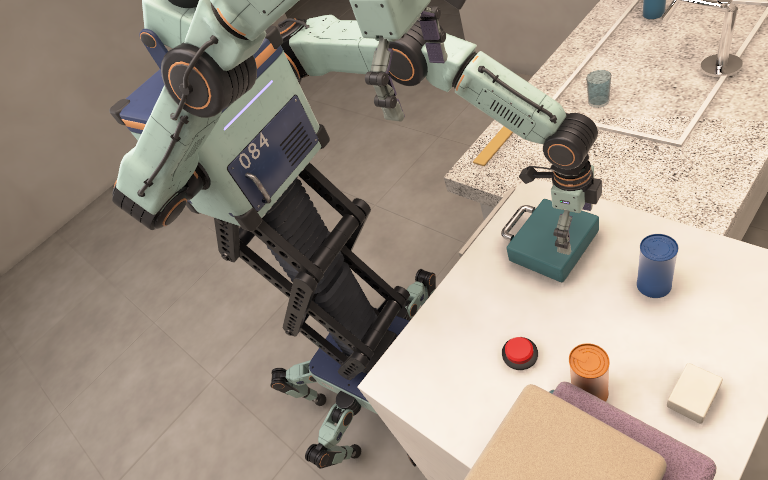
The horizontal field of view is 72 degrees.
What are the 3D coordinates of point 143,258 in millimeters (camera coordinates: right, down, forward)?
(-1337, 103, 2955)

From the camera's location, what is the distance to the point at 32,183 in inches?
126.11

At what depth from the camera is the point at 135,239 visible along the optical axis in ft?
10.14

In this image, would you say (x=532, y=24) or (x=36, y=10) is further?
(x=36, y=10)

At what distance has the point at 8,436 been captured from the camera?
241.1cm

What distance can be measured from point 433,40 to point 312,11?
4.12 meters

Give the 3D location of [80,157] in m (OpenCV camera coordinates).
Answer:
(-1.914, -0.520, 3.351)

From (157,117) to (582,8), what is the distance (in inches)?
90.37

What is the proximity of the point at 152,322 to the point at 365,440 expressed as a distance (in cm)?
132.0

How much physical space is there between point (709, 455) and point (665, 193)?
0.66 m

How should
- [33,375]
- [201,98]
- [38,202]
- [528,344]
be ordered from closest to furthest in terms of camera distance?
[201,98], [528,344], [33,375], [38,202]

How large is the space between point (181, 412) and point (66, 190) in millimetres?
1928

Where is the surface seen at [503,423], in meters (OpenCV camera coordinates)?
(0.185, 0.283, 0.821)

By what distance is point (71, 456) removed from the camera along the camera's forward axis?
2.24m

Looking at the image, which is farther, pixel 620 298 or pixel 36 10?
pixel 36 10

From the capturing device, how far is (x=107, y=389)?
2417mm

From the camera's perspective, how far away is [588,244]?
1124 mm

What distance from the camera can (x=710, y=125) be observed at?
1.37m

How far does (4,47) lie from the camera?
9.441 ft

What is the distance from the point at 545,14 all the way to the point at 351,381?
2.01 metres

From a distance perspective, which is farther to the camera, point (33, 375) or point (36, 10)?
point (36, 10)

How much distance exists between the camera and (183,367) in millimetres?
2368

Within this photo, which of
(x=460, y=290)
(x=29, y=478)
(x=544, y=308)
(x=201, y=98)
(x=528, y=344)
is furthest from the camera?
(x=29, y=478)
